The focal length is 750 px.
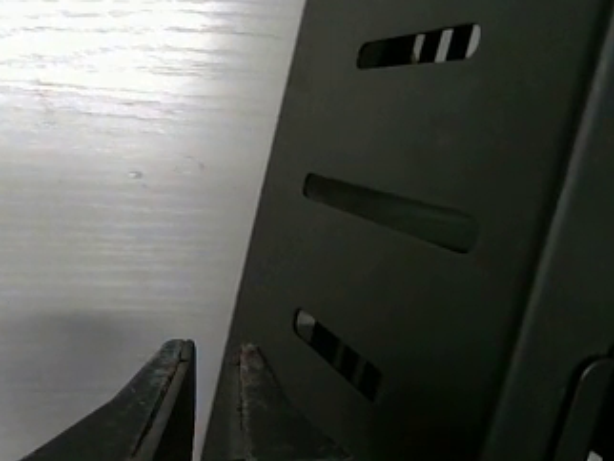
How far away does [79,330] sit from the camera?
21.4 cm

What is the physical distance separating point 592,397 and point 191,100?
0.144 m

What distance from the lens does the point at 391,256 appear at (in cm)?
14.2

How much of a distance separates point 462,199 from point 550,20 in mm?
30

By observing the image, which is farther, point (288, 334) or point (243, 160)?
point (243, 160)

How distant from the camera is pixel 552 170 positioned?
0.107m

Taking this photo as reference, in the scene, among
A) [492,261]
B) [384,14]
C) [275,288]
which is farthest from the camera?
[275,288]

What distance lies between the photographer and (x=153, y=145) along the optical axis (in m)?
0.213

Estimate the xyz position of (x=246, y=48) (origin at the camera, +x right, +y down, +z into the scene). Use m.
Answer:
(-0.018, -0.052, 0.218)

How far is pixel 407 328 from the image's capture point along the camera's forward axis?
132 mm

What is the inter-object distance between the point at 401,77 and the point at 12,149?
11.0cm

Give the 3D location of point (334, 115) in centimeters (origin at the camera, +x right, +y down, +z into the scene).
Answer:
(0.6, -2.7, 18.2)

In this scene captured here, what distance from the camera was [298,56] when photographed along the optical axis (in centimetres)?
21.7

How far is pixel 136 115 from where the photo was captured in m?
0.210

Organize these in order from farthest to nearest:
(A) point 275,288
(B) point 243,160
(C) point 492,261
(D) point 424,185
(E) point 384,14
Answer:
(B) point 243,160 > (A) point 275,288 > (E) point 384,14 > (D) point 424,185 > (C) point 492,261

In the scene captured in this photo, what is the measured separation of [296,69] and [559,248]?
0.126 m

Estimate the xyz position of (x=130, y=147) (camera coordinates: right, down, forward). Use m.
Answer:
(-0.050, -0.024, 0.211)

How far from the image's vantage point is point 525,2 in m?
0.121

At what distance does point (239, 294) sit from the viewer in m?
0.225

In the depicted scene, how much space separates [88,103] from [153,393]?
4.72 inches

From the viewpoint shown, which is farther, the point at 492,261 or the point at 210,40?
the point at 210,40

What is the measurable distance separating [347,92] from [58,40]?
0.270ft

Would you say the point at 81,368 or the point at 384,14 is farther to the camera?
the point at 81,368
